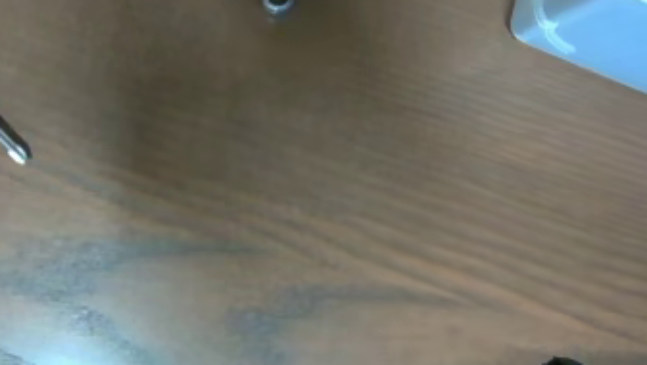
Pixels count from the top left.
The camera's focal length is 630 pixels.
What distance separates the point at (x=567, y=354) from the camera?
about 32.5 cm
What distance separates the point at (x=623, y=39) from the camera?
about 28.5 cm
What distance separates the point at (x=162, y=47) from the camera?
about 28.2 cm
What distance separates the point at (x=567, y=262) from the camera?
about 32.9 cm
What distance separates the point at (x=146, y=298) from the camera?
about 27.3 cm
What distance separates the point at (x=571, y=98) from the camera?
about 33.6 cm
